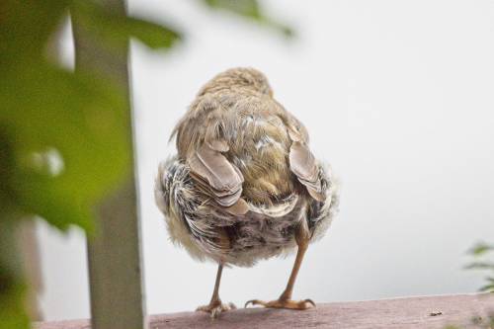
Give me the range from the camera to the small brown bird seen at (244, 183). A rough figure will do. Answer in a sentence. The small brown bird seen at (244, 183) sits 52 centimeters from the camera.
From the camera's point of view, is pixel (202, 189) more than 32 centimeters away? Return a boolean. true
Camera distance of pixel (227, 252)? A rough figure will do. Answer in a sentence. The distance between the lens and pixel (227, 252) is 55 centimeters.
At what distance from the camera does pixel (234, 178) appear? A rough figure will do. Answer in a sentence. Measured from the camera, pixel (234, 178) is 51 centimeters away.
